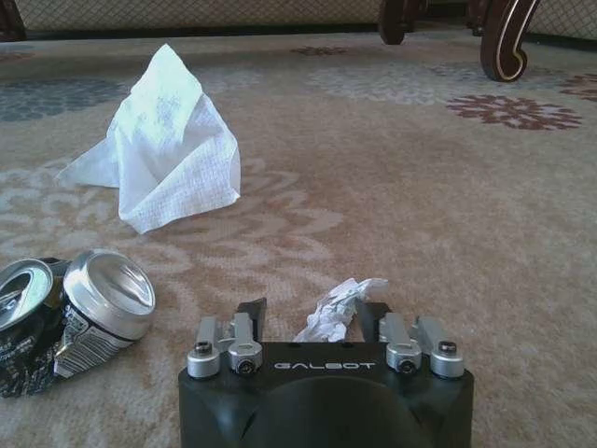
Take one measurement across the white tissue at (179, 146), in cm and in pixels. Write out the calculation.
Physical size ≈ 12.7 cm
Endpoints: (122, 218), (213, 105)
Size in the image = √((213 - 122)² + (218 - 105)²) = 145 px
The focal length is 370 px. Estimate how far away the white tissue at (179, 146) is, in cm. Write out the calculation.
Depth = focal length × physical size / size in the image = 370 × 12.7 / 145 = 32.4 cm
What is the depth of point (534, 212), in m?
0.34
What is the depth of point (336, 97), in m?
0.72
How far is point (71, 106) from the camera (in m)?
0.69
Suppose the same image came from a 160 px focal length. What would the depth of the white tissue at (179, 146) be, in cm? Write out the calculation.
Depth = focal length × physical size / size in the image = 160 × 12.7 / 145 = 14.0 cm
